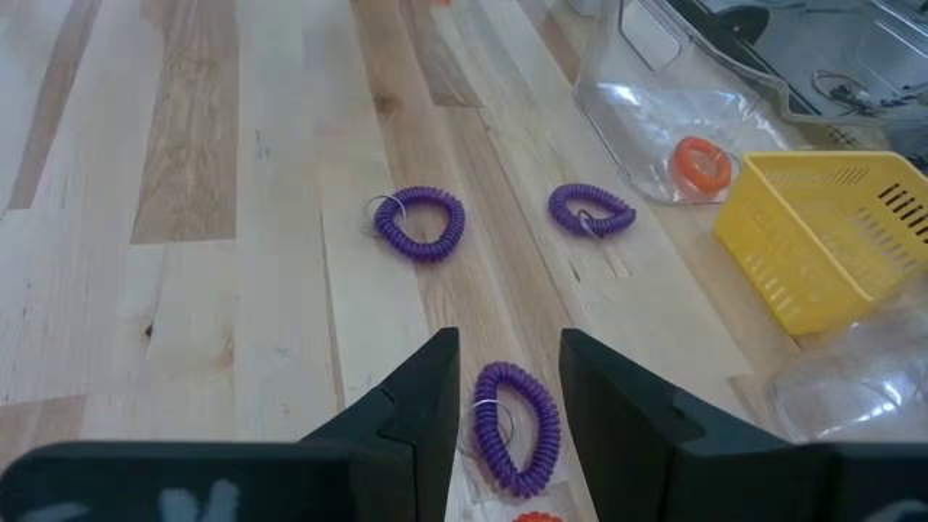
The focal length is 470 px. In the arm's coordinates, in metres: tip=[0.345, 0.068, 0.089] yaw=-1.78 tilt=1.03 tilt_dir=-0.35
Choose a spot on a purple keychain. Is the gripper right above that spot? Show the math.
Purple keychain: at (516, 418)
Where the gripper would land: (434, 462)
Error right in the image ~ 0.036 m
Error up in the image ~ 0.021 m
Image right, in the arm's axes = (cos(yaw), sin(yaw)) = (cos(-1.78), sin(-1.78)) = (-0.208, -0.978)
Image up, in the arm's axes = (-sin(yaw), cos(yaw)) = (0.978, -0.208)
Move = error right * image right + error up * image up = 0.036 * (-0.208, -0.978) + 0.021 * (0.978, -0.208) = (0.013, -0.040) m
New position = tip + move = (0.345, 0.068) + (0.013, -0.040) = (0.358, 0.028) m
Distance to move = sqrt(0.013**2 + (-0.040)**2) = 0.042 m
Lined up (within 0.02 m)? 0.042 >= 0.02, so no
